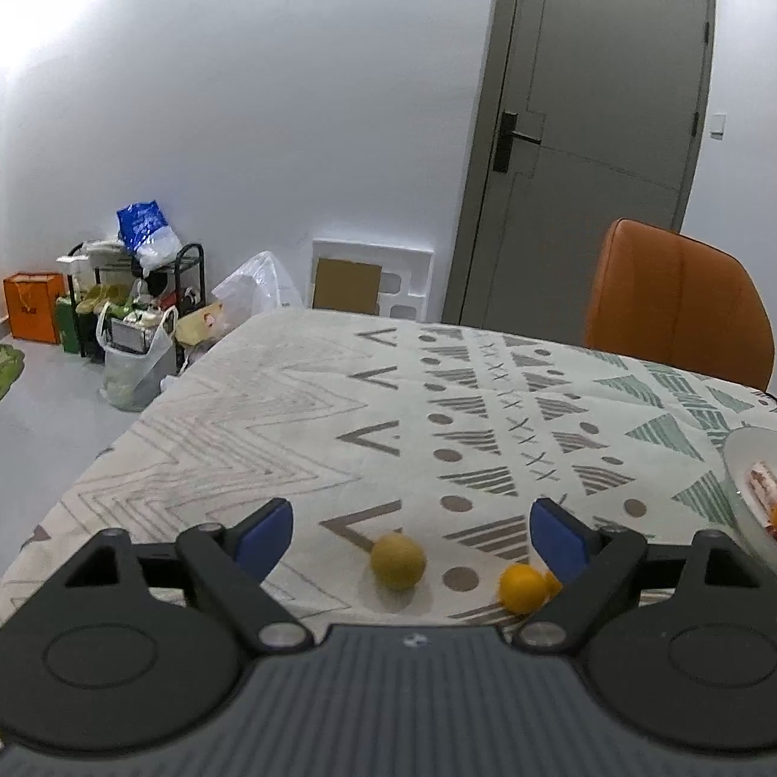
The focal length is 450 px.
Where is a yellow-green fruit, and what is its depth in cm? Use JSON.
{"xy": [397, 561], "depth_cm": 19.5}
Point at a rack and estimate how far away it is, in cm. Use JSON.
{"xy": [196, 271], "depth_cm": 158.9}
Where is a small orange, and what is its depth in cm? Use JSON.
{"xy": [522, 587], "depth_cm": 19.1}
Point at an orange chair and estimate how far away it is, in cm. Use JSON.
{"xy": [678, 300], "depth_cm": 71.5}
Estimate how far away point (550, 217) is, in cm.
148.6
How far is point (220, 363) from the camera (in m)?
0.355
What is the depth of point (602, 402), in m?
0.381
